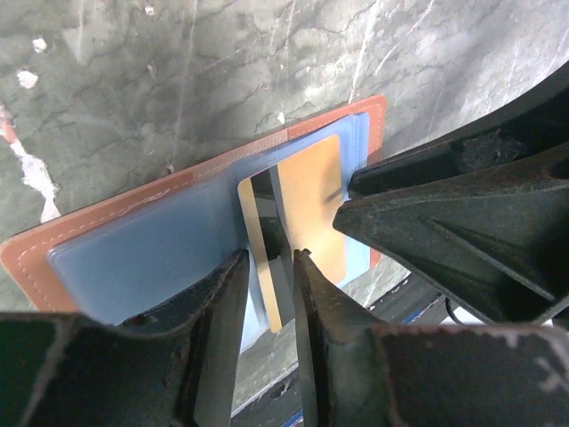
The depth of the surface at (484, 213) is 11.5 centimetres.
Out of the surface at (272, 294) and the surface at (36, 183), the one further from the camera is the surface at (272, 294).
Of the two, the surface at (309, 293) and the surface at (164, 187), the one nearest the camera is the surface at (309, 293).
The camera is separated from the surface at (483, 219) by 11.6 centimetres.
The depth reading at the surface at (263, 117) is 13.2 centimetres.
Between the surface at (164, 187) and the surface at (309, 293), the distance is 6.2 centimetres.
